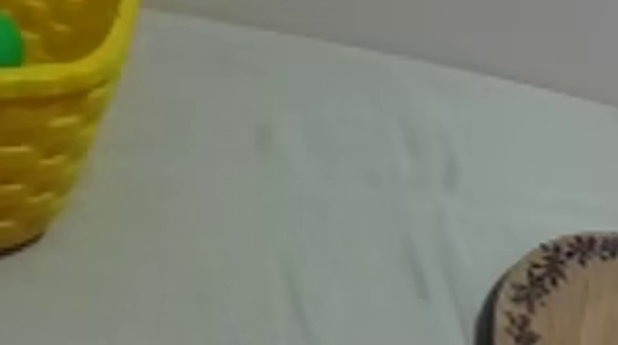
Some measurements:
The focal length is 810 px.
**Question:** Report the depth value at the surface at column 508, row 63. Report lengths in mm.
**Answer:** 694 mm

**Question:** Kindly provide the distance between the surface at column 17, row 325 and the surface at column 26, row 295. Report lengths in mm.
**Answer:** 20 mm

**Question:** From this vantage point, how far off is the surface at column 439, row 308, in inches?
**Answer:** 16.5 in

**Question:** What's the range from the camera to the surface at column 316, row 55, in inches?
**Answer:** 25.4 in

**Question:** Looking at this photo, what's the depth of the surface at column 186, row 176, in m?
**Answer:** 0.470 m

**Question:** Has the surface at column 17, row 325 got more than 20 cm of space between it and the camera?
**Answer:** Yes

